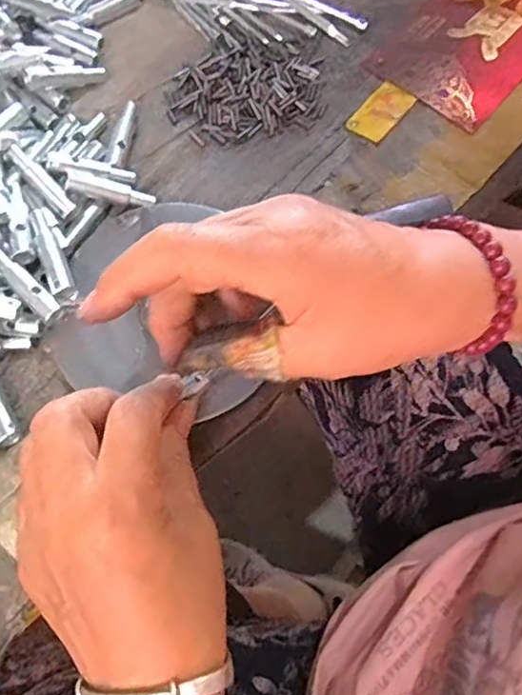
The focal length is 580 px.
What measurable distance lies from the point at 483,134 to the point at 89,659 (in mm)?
352

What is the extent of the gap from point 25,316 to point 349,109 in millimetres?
235

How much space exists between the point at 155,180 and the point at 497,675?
31.2cm

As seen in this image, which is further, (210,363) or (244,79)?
(244,79)

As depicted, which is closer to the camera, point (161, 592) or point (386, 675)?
point (161, 592)

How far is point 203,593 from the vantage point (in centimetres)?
23.4

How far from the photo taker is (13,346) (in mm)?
305

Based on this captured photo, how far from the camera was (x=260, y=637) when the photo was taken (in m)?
0.46

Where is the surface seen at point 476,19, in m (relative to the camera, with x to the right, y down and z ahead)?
(0.143, -0.218, 0.384)

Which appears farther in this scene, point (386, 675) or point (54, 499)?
point (386, 675)

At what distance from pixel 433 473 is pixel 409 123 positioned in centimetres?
25.1

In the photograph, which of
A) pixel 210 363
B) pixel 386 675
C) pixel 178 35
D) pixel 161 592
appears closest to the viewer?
pixel 161 592

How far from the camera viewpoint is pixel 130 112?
358 mm

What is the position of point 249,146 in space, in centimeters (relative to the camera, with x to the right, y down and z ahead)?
(-0.8, -12.5, 35.6)

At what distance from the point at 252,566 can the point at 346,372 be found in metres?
0.57

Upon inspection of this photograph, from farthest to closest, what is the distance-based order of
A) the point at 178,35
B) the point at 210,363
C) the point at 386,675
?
the point at 178,35 → the point at 386,675 → the point at 210,363

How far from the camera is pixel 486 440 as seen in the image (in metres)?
0.43

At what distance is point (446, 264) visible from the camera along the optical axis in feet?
0.76

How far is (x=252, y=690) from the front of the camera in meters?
0.42

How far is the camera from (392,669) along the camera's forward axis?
34.4 centimetres

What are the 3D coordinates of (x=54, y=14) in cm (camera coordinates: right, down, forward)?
(-13.8, -22.3, 37.7)

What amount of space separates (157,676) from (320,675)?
0.698 ft

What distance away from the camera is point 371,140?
35.5 cm
